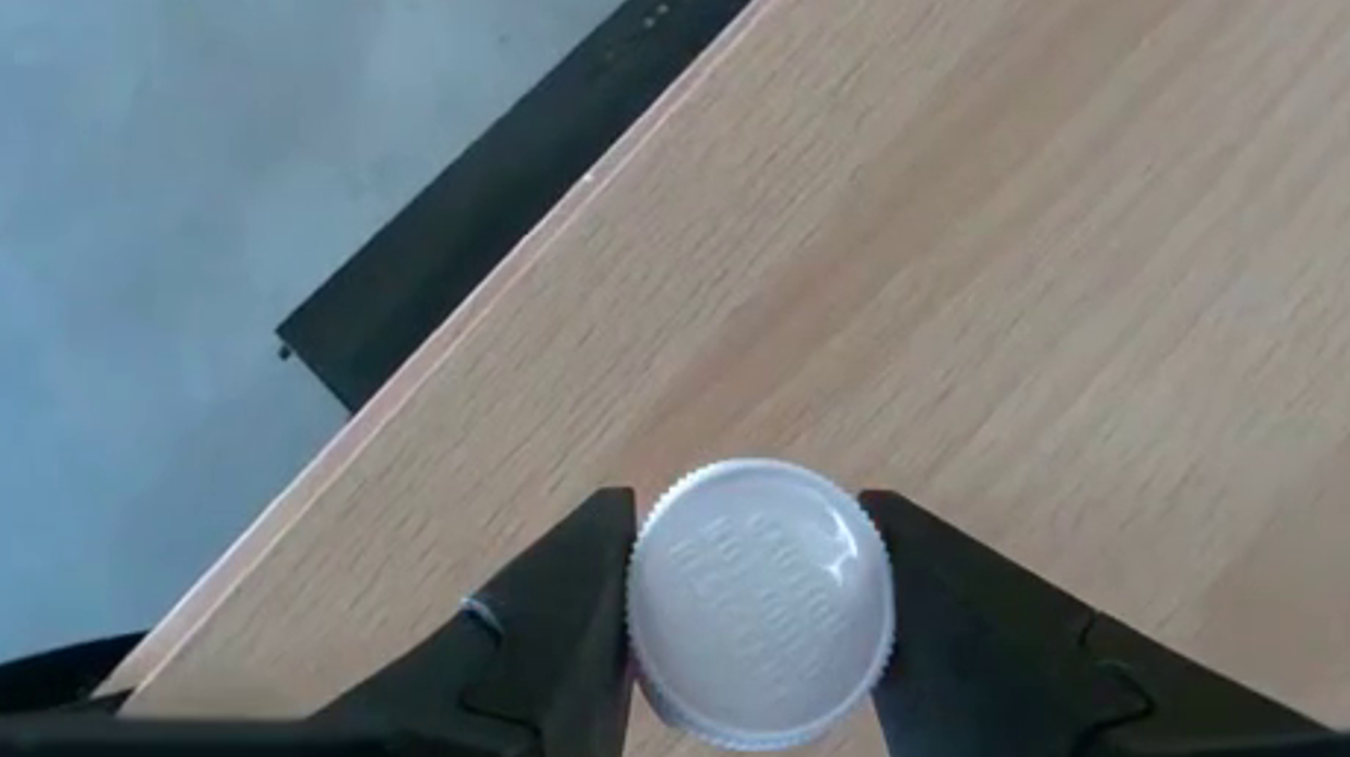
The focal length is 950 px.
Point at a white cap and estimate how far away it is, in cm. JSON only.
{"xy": [764, 617], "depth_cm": 8.7}
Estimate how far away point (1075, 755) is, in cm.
6.1
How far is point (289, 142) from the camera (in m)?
1.032
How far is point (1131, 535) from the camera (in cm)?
14.5
